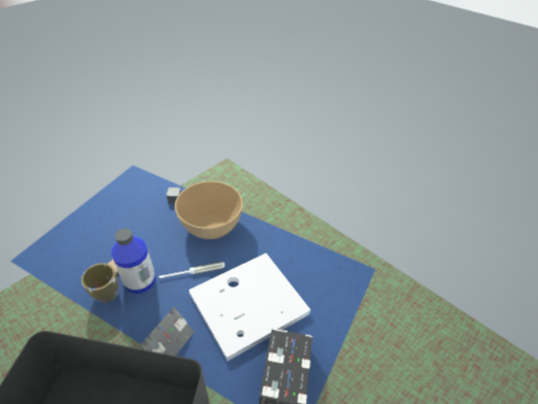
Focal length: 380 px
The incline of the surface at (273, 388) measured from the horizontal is 0 deg.
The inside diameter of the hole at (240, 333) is 0.016 metres.
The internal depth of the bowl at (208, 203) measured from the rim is 0.076 metres.
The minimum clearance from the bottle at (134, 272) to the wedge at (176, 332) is 0.102 metres.
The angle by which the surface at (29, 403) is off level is 90 deg.
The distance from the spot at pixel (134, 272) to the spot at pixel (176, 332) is 0.139 metres.
